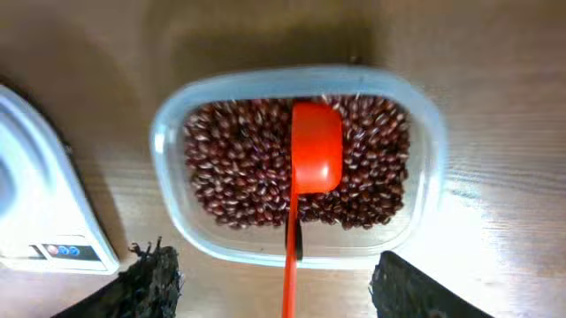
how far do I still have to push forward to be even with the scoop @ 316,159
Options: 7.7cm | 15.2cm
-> 7.7cm
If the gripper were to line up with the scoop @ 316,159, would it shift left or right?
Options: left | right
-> right
